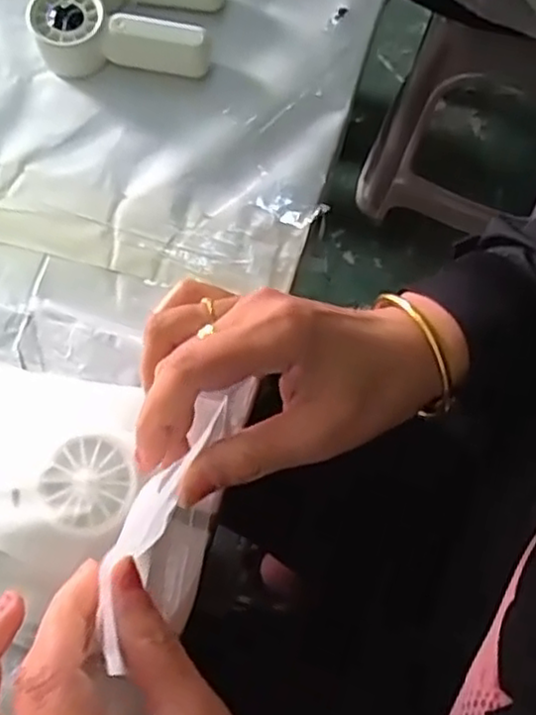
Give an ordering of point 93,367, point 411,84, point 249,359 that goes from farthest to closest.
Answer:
1. point 411,84
2. point 93,367
3. point 249,359

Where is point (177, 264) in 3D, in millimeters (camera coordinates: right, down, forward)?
(-51, -53, 391)

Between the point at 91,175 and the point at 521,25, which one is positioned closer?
the point at 91,175

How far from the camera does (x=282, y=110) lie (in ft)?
1.393

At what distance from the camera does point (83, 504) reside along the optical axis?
312 mm

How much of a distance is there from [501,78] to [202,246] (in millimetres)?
635

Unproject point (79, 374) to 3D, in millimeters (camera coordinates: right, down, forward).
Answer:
(-99, 9, 363)

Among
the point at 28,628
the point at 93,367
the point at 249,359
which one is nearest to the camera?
the point at 249,359

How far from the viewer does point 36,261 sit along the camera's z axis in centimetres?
38.8

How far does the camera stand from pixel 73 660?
0.250m

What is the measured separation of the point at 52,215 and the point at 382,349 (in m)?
0.213

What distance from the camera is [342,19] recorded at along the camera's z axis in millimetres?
441

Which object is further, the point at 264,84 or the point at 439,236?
the point at 439,236

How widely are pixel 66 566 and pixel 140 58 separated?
0.979ft

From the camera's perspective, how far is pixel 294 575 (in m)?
0.449

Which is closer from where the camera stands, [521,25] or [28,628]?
[28,628]

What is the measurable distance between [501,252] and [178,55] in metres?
0.230

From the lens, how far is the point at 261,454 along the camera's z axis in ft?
0.949

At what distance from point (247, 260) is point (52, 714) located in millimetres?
239

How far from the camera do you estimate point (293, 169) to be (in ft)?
1.346

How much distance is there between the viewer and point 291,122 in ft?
1.382

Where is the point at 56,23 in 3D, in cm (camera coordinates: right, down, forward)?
(-13.1, -20.7, 41.3)

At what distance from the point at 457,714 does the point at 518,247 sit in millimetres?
229
